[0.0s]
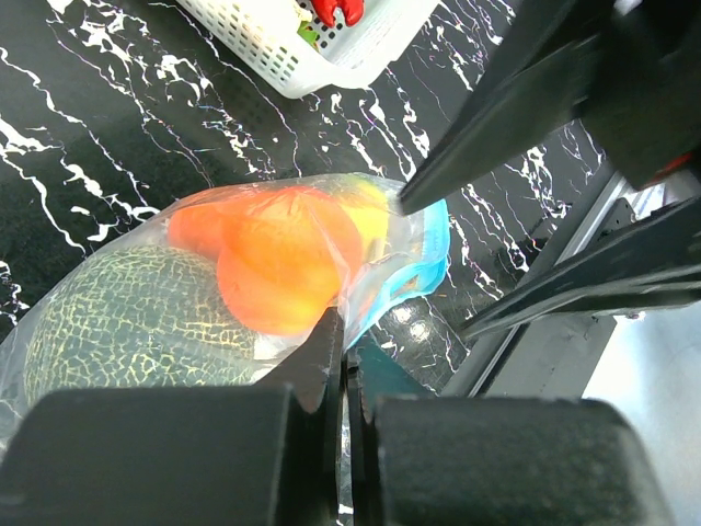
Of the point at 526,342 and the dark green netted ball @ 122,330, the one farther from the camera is the point at 526,342.
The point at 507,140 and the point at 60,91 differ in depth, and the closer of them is the point at 507,140.
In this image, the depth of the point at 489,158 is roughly 15.9 centimeters.
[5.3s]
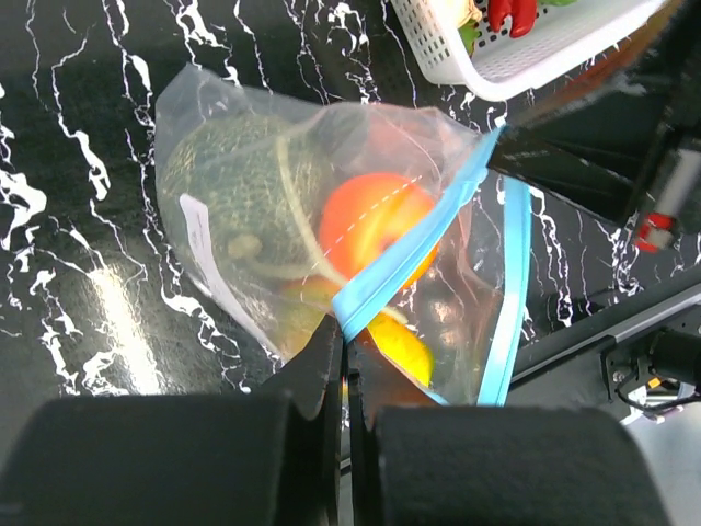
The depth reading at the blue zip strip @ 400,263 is 13.2 centimeters.
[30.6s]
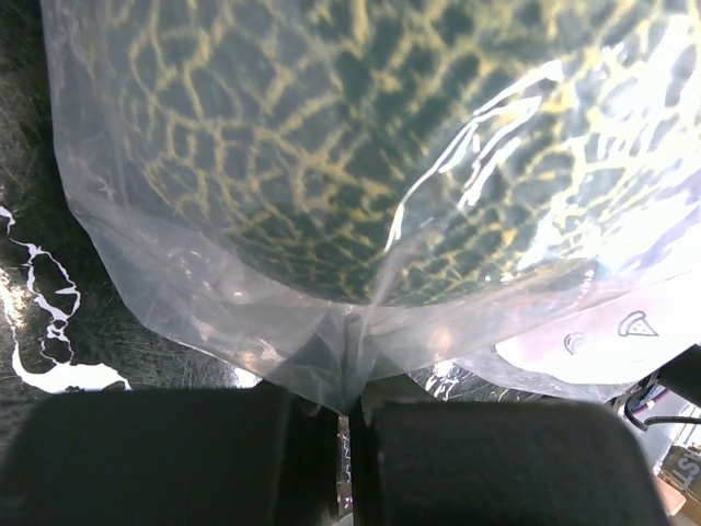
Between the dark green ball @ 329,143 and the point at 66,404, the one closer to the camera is the point at 66,404.
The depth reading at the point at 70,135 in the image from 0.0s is 30.6 centimeters.
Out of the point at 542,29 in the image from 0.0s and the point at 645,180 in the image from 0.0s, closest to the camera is the point at 542,29 in the image from 0.0s.
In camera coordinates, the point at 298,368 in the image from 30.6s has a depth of 9.1 centimeters.
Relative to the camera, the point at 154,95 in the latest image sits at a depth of 7.4 centimeters.
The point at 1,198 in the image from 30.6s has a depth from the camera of 11.4 centimeters.
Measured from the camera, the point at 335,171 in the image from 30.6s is 7.0 centimeters away.
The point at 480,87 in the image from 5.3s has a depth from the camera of 32.1 centimeters.
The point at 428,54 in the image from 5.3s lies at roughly 37.3 centimeters from the camera.
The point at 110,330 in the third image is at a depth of 14.5 centimeters.
